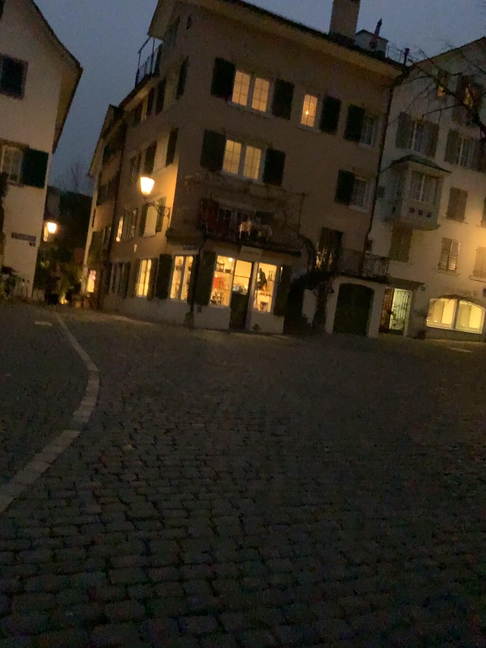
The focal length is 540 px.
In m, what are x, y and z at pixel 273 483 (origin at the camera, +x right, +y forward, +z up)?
(0.22, 3.76, -1.16)

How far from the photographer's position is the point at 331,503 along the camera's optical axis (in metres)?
3.52

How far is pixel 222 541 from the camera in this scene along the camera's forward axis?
279 cm

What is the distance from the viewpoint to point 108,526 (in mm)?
2793

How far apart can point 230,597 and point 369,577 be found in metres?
0.75

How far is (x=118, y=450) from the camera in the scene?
13.1 ft

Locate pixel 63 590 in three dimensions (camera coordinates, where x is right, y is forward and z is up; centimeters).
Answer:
(-72, 219, -110)

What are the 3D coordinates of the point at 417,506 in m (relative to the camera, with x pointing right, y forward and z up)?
(1.19, 3.66, -1.28)

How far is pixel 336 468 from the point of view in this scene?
14.1 feet

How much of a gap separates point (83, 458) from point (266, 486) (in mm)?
1277

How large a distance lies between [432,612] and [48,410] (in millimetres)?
3512

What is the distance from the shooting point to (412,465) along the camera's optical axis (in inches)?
181

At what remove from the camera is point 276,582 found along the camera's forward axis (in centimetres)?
246

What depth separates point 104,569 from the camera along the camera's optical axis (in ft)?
7.80

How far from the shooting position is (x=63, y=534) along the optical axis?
2.66 metres
